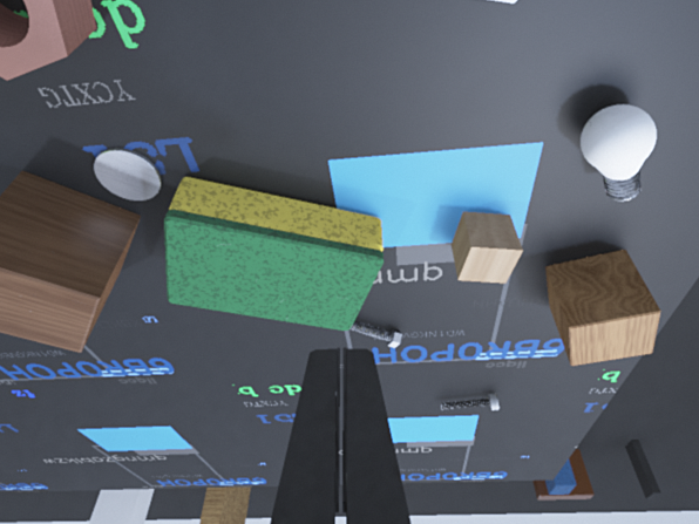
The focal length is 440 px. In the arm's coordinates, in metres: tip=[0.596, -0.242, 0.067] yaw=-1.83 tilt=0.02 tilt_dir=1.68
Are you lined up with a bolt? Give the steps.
Bolt: at (379, 332)
Where the gripper would land: (346, 173)
Gap right in the image ≈ 0.020 m
Gap up in the image ≈ -0.107 m
Image right, in the arm's axes = (cos(yaw), sin(yaw)) = (cos(-1.83), sin(-1.83)) = (-0.256, -0.967)
Image up, in the arm's axes = (-sin(yaw), cos(yaw)) = (0.967, -0.256)
Move = gap right × image right + gap up × image up = 0.020 × (-0.256, -0.967) + (-0.107) × (0.967, -0.256) = (-0.109, 0.008) m
New position = tip + move = (0.596, -0.242) + (-0.109, 0.008) = (0.487, -0.234) m
Length of the move = √((-0.109)² + 0.008²) = 0.109 m
Lined up (within 0.02 m)? 0.109 ≥ 0.02, so no
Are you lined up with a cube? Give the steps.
Cube: at (486, 247)
Where the gripper would land: (346, 173)
Gap right in the image ≈ 0.057 m
Gap up in the image ≈ -0.019 m
Image right, in the arm's axes = (cos(yaw), sin(yaw)) = (cos(-1.83), sin(-1.83)) = (-0.256, -0.967)
Image up, in the arm's axes = (-sin(yaw), cos(yaw)) = (0.967, -0.256)
Move = gap right × image right + gap up × image up = 0.057 × (-0.256, -0.967) + (-0.019) × (0.967, -0.256) = (-0.033, -0.050) m
New position = tip + move = (0.596, -0.242) + (-0.033, -0.050) = (0.563, -0.292) m
Length of the move = √((-0.033)² + (-0.050)²) = 0.060 m
Lined up (within 0.02 m)? 0.060 ≥ 0.02, so no
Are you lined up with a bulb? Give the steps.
Bulb: at (619, 148)
Where the gripper would land: (346, 173)
Gap right in the image ≈ 0.089 m
Gap up in the image ≈ 0.029 m
Image right, in the arm's axes = (cos(yaw), sin(yaw)) = (cos(-1.83), sin(-1.83)) = (-0.256, -0.967)
Image up, in the arm's axes = (-sin(yaw), cos(yaw)) = (0.967, -0.256)
Move = gap right × image right + gap up × image up = 0.089 × (-0.256, -0.967) + 0.029 × (0.967, -0.256) = (0.005, -0.093) m
New position = tip + move = (0.596, -0.242) + (0.005, -0.093) = (0.601, -0.335) m
Length of the move = √(0.005² + (-0.093)²) = 0.093 m
Lined up (within 0.02 m)? 0.093 ≥ 0.02, so no
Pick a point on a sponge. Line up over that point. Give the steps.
Sponge: at (269, 256)
Where the gripper would land: (346, 173)
Gap right in the image ≈ -0.030 m
Gap up in the image ≈ -0.021 m
Image right, in the arm's axes = (cos(yaw), sin(yaw)) = (cos(-1.83), sin(-1.83)) = (-0.256, -0.967)
Image up, in the arm's axes = (-sin(yaw), cos(yaw)) = (0.967, -0.256)
Move = gap right × image right + gap up × image up = -0.030 × (-0.256, -0.967) + (-0.021) × (0.967, -0.256) = (-0.013, 0.034) m
New position = tip + move = (0.596, -0.242) + (-0.013, 0.034) = (0.583, -0.208) m
Length of the move = √((-0.013)² + 0.034²) = 0.036 m
Lined up to begin with (within 0.02 m)? 0.036 ≥ 0.02, so no
